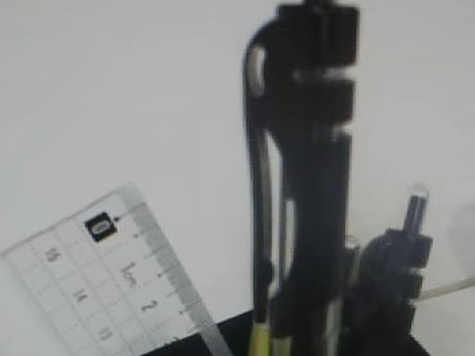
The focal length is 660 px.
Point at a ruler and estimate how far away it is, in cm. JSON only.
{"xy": [118, 290], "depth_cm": 13.6}
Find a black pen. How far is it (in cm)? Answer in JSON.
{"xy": [307, 222], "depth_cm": 9.4}
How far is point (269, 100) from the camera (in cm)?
8.9
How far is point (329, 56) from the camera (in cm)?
8.7
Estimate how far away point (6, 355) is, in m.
0.259
